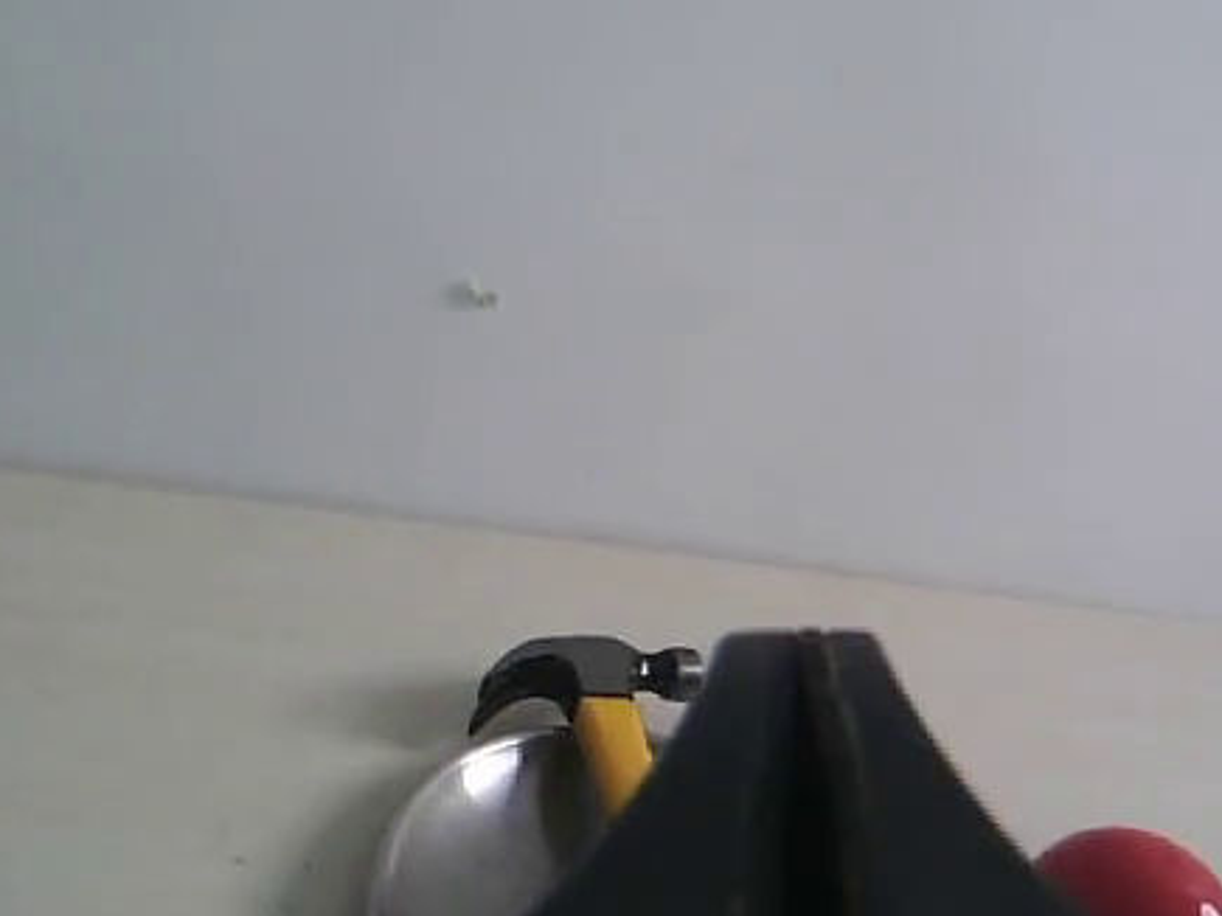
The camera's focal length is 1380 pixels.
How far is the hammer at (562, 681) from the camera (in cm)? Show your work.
Physical size: about 6.7 cm
Endpoints: (507, 651), (645, 727)
Size in the image = sqrt((645 - 507)^2 + (727 - 651)^2) = 158 px
Depth = focal length * physical size / size in the image = 1380 * 6.7 / 158 = 58.5 cm
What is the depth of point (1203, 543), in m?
0.888
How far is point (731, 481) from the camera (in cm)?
76.3
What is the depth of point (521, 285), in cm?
67.7
